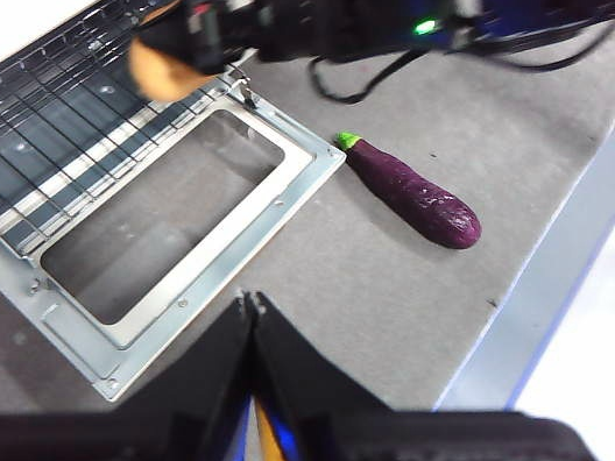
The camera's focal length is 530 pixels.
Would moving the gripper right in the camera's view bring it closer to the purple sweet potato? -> Yes
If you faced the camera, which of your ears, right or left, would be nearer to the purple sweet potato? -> Left
